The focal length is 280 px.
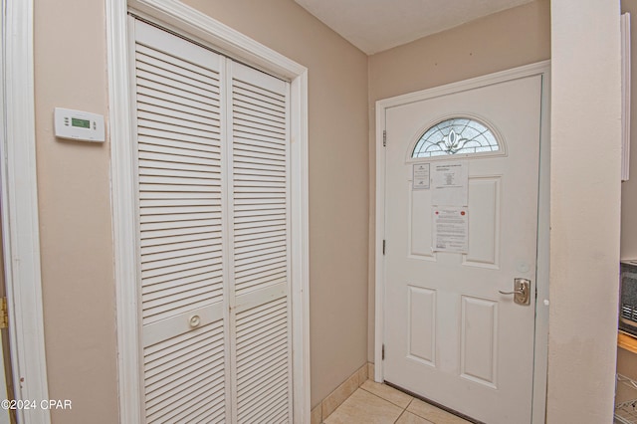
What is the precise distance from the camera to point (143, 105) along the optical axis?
1.07 metres

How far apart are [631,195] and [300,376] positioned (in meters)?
1.77

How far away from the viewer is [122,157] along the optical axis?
3.12 ft

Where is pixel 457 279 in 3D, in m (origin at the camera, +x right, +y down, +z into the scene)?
(0.92, 0.44, 1.87)

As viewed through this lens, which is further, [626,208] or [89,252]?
[626,208]

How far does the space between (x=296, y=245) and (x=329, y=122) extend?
83 cm

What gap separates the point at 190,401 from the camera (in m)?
1.22

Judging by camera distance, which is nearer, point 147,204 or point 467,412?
point 147,204

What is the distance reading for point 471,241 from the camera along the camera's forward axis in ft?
5.94

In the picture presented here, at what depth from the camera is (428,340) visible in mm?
1993

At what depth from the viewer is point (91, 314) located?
2.99 feet

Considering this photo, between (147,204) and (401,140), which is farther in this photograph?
(401,140)

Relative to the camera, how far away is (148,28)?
107cm

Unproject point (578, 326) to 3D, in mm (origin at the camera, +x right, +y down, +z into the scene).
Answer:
(782, 345, 849)

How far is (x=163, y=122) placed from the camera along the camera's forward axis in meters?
1.12

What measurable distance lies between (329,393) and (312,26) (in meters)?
2.37

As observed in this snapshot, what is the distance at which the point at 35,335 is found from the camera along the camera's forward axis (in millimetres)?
792

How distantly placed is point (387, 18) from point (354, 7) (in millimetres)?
236

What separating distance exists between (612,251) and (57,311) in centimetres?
163

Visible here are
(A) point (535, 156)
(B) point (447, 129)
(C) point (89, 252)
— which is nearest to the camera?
(C) point (89, 252)

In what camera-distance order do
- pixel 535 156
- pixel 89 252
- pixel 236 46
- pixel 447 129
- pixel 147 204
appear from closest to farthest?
pixel 89 252
pixel 147 204
pixel 236 46
pixel 535 156
pixel 447 129

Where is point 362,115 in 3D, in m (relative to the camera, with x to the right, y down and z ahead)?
(0.34, -0.74, 2.18)

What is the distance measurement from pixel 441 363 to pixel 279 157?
5.74ft
